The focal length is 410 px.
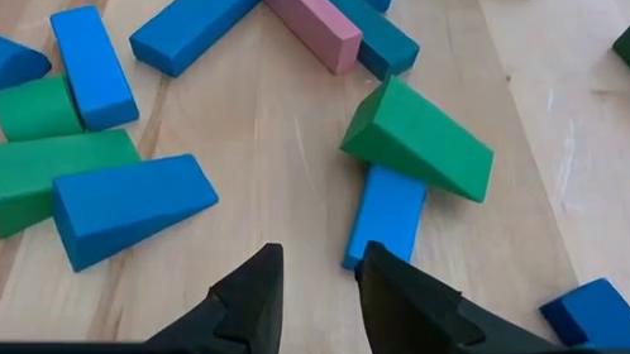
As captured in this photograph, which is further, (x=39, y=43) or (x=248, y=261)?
(x=39, y=43)

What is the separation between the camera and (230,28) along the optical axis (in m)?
0.240

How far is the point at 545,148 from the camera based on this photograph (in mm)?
217

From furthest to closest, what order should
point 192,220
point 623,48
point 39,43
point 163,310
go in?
point 623,48, point 39,43, point 192,220, point 163,310

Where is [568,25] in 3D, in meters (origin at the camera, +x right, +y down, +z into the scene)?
(0.161, -0.096, 0.274)

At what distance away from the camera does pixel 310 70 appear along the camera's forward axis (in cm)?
22.9

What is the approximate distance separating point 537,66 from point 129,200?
0.235 meters

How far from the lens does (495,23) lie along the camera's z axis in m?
0.268

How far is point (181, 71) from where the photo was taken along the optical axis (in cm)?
21.6

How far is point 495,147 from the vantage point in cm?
21.4

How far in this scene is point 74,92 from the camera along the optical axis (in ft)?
0.622

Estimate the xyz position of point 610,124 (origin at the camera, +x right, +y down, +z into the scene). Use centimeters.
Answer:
(15.8, -2.8, 23.1)

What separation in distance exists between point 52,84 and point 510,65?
246 millimetres

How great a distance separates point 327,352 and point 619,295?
115mm

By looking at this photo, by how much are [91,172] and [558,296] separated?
19.8cm

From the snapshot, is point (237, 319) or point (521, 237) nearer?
point (237, 319)

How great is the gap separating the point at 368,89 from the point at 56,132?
0.156 metres

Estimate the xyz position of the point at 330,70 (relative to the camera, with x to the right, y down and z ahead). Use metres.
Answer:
(0.008, -0.059, 0.228)

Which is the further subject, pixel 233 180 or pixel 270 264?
pixel 233 180

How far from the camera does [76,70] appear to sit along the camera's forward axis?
192 mm

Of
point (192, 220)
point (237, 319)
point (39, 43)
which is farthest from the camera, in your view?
point (39, 43)

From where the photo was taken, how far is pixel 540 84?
9.55 inches

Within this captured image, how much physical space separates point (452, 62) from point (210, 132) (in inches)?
5.69
